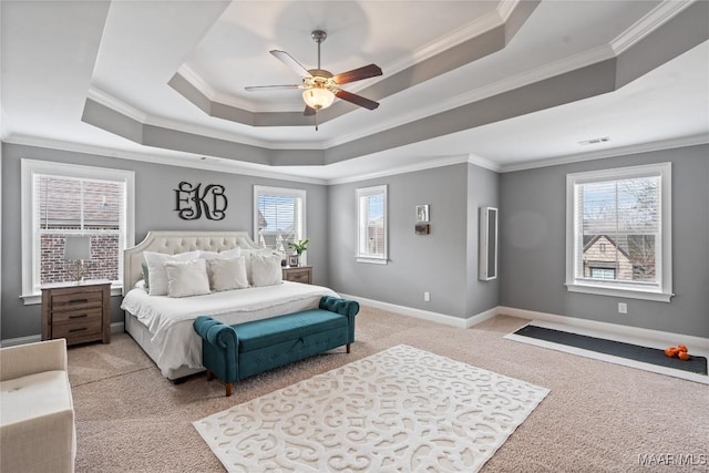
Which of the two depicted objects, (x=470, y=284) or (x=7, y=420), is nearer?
(x=7, y=420)

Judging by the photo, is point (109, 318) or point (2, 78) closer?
point (2, 78)

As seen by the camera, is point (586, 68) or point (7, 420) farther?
point (586, 68)

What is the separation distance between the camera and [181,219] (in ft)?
16.6

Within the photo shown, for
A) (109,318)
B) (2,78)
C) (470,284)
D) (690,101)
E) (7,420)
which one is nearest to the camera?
(7,420)

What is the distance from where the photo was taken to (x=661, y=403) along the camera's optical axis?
8.80 feet

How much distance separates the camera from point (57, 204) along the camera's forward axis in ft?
13.8

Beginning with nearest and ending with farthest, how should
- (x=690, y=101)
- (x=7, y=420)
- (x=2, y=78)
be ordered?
1. (x=7, y=420)
2. (x=2, y=78)
3. (x=690, y=101)

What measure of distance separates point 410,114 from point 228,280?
2957mm

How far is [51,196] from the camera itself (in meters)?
4.16

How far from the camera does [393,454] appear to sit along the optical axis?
6.81ft

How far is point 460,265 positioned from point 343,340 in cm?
214

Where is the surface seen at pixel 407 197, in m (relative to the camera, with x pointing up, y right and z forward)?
(0.63, 0.86, 5.57)

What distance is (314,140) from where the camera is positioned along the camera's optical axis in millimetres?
5258

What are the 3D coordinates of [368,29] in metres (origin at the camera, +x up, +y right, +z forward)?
(1.67, 0.11, 2.76)

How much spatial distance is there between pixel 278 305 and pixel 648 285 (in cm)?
458

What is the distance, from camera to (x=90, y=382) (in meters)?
3.03

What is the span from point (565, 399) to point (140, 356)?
4103mm

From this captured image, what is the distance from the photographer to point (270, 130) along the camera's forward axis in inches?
182

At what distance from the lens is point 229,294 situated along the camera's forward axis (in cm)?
387

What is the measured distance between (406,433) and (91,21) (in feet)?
9.97

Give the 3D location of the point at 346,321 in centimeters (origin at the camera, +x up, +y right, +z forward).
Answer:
(-93, -9, 373)

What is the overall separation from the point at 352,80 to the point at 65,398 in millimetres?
2641
